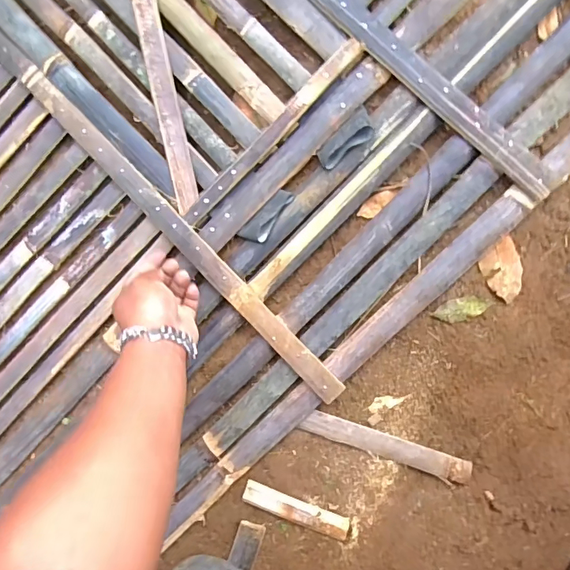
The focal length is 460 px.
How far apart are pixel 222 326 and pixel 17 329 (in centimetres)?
28.4

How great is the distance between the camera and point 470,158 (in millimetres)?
522

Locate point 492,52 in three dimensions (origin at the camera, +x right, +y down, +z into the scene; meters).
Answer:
(0.235, -0.263, 0.519)

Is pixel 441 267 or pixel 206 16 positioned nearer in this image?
pixel 441 267

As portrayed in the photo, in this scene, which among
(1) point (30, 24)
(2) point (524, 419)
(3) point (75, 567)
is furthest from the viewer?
(1) point (30, 24)

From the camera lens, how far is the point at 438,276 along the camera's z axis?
0.526 meters

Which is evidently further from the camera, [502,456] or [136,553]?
[502,456]

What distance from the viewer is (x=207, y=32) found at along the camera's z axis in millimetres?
561

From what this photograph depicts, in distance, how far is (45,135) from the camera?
1.990 ft

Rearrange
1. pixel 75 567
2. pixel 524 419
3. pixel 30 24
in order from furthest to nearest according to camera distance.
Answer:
pixel 30 24
pixel 524 419
pixel 75 567

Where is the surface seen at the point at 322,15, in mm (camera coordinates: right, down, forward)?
(45, -318, 542)

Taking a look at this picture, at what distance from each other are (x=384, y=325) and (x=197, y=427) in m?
0.260

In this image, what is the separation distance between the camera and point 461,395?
0.536 meters

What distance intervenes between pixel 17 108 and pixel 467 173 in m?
0.581

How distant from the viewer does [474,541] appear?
0.542 m

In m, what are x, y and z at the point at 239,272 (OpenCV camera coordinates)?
(-0.056, -0.015, 0.561)

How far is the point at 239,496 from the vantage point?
1.858ft

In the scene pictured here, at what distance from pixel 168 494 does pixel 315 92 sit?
45.2 centimetres

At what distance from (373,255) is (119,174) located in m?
0.332

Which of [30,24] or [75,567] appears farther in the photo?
[30,24]

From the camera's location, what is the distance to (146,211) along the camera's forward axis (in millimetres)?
575

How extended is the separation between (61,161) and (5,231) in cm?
12.5

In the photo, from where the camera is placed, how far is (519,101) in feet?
1.713
